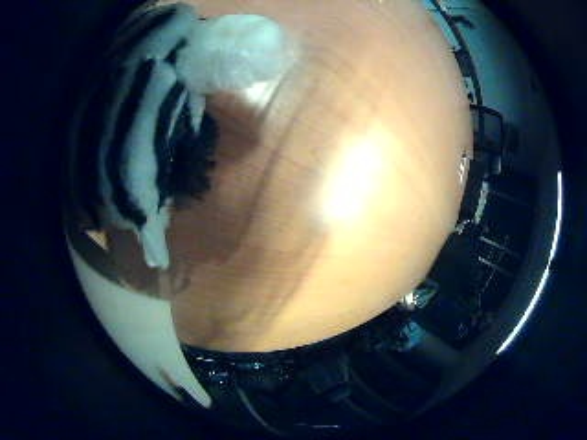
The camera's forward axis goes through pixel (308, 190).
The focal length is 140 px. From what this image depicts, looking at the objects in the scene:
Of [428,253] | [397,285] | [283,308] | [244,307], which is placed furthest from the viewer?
[428,253]

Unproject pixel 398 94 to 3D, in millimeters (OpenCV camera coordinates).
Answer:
(96, -101, 112)

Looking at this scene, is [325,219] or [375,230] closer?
[325,219]

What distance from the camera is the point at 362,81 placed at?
9.1 cm

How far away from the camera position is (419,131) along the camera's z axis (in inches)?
5.62

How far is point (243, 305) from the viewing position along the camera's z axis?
0.098m

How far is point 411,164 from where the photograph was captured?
0.488ft

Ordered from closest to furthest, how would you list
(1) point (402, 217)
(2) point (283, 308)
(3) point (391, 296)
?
(2) point (283, 308)
(1) point (402, 217)
(3) point (391, 296)

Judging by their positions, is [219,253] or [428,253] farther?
[428,253]

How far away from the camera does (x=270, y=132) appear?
7.5cm

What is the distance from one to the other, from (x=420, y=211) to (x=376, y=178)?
16.7 centimetres

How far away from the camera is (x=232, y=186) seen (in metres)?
0.074

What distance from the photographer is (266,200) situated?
85 millimetres

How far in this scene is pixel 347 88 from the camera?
0.287ft

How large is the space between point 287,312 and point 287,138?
0.603 ft

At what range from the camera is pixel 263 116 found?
71mm

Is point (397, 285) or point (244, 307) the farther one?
point (397, 285)

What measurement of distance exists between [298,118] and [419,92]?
0.187m

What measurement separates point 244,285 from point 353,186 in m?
0.124

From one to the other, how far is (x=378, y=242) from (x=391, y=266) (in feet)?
0.375

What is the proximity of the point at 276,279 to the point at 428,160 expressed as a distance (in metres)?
0.260

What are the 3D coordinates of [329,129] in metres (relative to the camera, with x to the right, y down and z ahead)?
(0.013, -0.041, 0.090)

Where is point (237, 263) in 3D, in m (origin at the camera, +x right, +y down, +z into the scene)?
(-0.053, 0.055, 0.086)
